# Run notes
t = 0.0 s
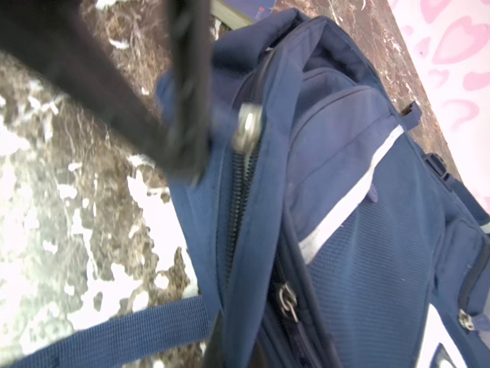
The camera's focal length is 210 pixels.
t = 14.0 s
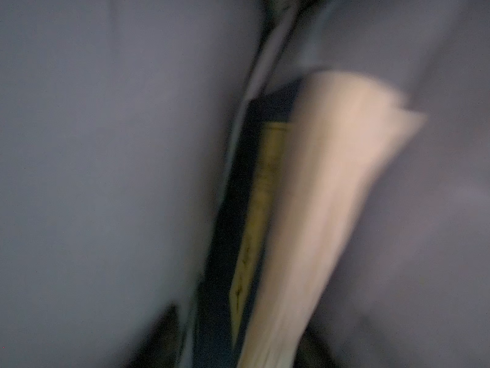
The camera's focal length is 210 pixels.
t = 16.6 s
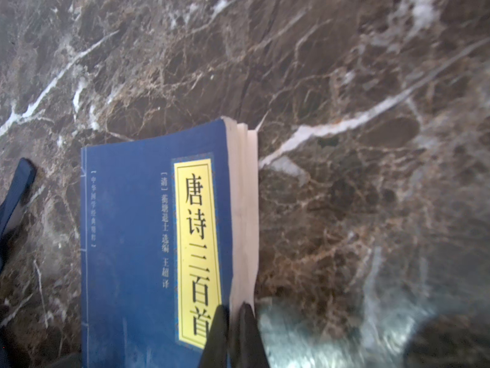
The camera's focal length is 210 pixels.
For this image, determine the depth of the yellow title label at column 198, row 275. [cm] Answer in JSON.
{"value_cm": 10.3}

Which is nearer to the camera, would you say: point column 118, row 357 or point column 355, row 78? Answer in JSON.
{"value": "point column 355, row 78"}

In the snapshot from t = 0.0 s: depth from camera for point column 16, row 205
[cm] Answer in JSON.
{"value_cm": 11.6}

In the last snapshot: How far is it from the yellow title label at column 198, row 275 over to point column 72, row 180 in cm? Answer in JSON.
{"value_cm": 13.7}

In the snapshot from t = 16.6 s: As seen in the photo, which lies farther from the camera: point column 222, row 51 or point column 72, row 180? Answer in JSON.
{"value": "point column 72, row 180"}

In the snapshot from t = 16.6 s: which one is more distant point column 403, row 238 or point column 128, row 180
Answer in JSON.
{"value": "point column 128, row 180"}

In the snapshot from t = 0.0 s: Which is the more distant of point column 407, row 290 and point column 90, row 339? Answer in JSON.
{"value": "point column 407, row 290"}

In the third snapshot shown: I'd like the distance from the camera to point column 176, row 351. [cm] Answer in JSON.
{"value_cm": 10.9}

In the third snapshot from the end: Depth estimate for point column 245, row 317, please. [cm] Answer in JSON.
{"value_cm": 6.8}

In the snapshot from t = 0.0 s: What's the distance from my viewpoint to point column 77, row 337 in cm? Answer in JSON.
{"value_cm": 11.1}

